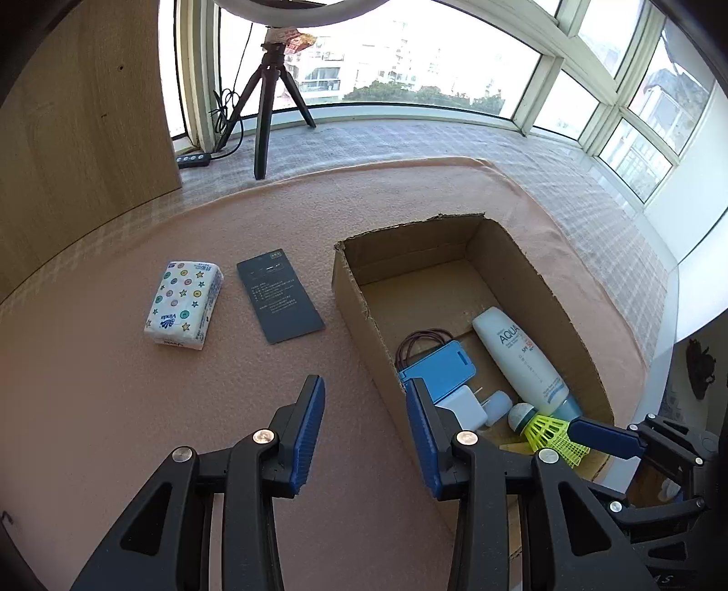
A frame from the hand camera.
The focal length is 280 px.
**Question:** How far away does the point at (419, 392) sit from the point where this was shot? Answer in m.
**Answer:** Maybe 0.109 m.

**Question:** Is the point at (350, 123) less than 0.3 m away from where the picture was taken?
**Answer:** No

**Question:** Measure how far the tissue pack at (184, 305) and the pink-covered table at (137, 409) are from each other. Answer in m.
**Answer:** About 0.104 m apart.

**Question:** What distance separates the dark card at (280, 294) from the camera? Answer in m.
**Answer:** Its depth is about 0.246 m.

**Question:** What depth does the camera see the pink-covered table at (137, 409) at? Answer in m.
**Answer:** It's 0.169 m away.

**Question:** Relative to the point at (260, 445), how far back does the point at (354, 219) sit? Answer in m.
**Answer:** Depth difference is 0.239 m.

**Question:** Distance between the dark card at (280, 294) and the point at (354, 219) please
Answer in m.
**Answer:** Estimated: 0.129 m.

